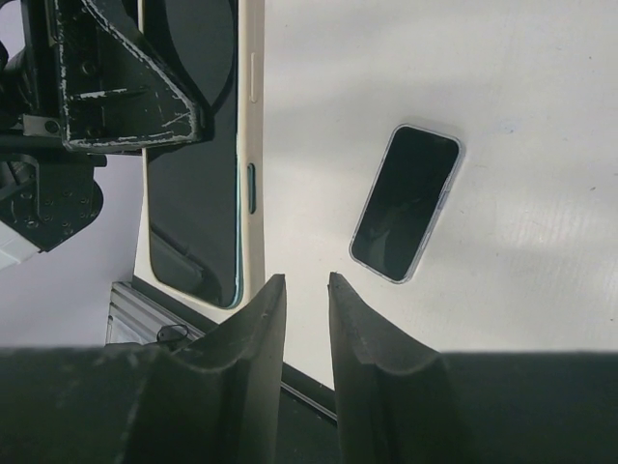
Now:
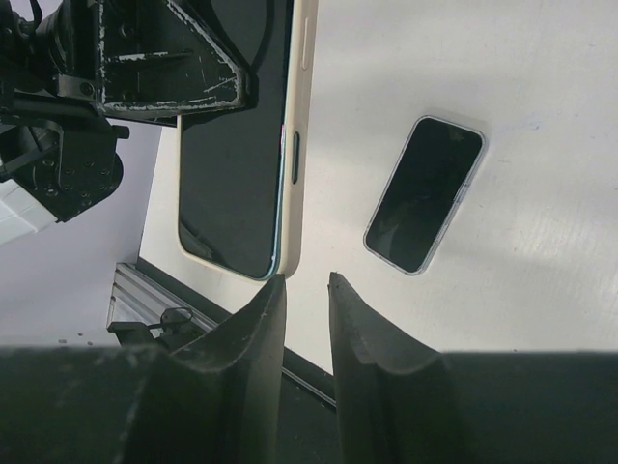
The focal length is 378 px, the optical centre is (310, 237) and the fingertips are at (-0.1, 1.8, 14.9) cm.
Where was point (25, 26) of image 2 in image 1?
out of view
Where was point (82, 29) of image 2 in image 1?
[45, 69]
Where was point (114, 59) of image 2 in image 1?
[76, 97]
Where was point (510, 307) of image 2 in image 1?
[496, 312]
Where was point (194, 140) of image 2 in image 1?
[160, 171]
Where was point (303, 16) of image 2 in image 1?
[249, 52]
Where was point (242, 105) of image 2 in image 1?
[199, 139]
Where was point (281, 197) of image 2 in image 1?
[240, 227]
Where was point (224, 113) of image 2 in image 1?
[185, 145]
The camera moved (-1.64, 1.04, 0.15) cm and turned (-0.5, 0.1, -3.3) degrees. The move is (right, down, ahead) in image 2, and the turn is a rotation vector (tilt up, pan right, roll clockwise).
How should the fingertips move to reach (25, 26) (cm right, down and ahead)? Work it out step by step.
Same point in image 1: out of view, so can't triangulate
Depth by eye ≈ 21.7 cm
Right of the camera ≈ -16.5 cm
Down from the camera ≈ -12.2 cm
From the fingertips = (right, down, depth) - fingertips = (-16.5, -12.2, 21.7) - (-0.1, 1.8, 14.9) = (-16.4, -14.0, 6.8) cm
Would the fingertips close on that exact spot? no
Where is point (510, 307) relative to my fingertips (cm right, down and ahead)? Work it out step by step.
Same point in image 1: (496, 312)
Lens distortion: small
With the camera's turn undone = (496, 312) rotated by (0.5, -0.1, 3.3) degrees = (490, 319)
Parallax in x = 490 - 510 = -20 px
Pixels from centre = 490 - 310 = 180 px
Depth = (focal length · move right - pixels from centre · move ahead) / parallax = (378 · (-1.64) - 180 · 0.15) / (-20) = (-619.92 - 27) / (-20) = -646.92 / (-20) = 32.3 cm
Right of the camera ≈ 17.2 cm
Down from the camera ≈ 6.1 cm
From the fingertips = (right, down, depth) - fingertips = (17.2, 6.1, 32.3) - (-0.1, 1.8, 14.9) = (17.3, 4.3, 17.4) cm
Would the fingertips close on that exact spot? no
